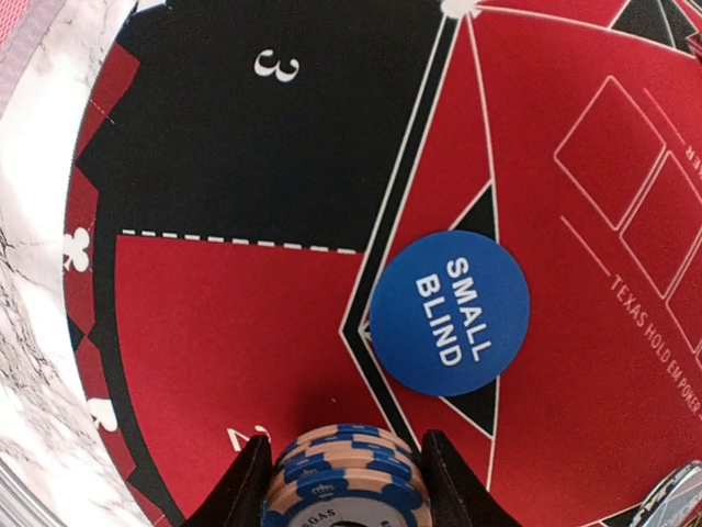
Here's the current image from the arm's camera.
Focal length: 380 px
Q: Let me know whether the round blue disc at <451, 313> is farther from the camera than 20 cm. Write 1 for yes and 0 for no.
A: 0
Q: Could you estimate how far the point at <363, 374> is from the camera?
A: about 10.9 cm
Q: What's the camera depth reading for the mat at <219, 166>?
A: about 10.5 cm
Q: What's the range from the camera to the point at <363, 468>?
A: about 7.3 cm
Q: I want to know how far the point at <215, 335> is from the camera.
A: about 10.9 cm
